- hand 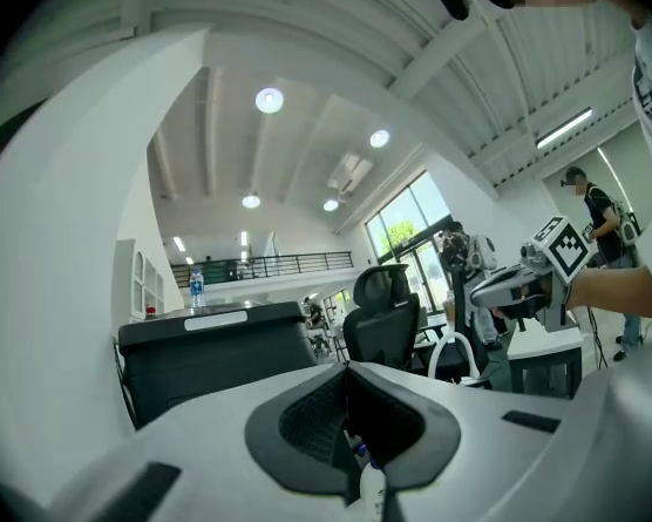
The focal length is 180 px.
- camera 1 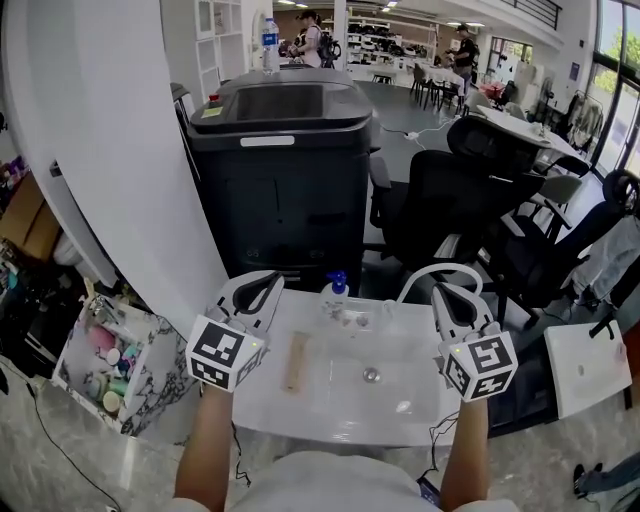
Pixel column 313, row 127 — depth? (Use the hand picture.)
around 12.8ft
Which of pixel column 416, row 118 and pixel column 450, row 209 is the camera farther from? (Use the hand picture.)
pixel column 450, row 209
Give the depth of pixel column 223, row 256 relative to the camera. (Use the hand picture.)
around 17.5ft
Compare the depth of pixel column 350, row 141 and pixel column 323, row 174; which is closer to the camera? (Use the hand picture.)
pixel column 350, row 141
